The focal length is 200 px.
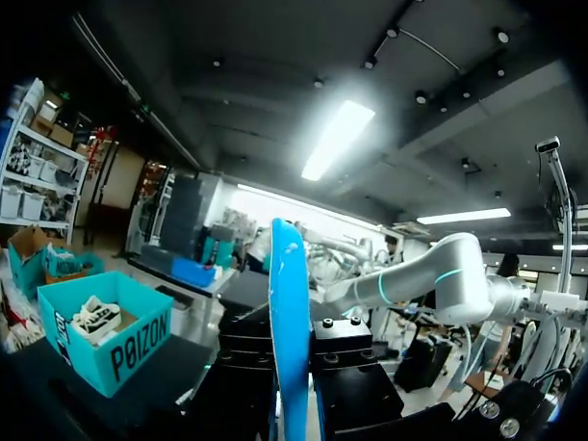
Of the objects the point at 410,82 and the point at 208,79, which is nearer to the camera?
the point at 410,82

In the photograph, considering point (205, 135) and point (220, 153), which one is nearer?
point (205, 135)

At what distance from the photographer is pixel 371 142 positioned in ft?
8.138

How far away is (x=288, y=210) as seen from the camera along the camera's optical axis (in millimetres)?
4356

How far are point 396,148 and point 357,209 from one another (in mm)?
2376

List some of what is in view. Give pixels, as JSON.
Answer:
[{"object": "insole", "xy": [290, 329]}]

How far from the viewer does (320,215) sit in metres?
4.411

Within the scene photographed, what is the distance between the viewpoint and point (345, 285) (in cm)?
60.2

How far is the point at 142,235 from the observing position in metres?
3.451

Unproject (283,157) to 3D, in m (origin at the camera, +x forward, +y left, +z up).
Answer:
(3.622, 0.193, 1.161)

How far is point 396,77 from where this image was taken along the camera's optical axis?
1398 mm

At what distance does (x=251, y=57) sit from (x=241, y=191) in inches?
118.29

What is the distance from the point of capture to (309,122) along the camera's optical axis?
2.523 metres

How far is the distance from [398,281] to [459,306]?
0.173 m

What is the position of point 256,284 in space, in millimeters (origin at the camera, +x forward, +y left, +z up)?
(1894, 366, -622)

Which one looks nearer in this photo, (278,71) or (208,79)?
(278,71)

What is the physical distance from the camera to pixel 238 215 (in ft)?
13.441

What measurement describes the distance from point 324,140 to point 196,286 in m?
1.821
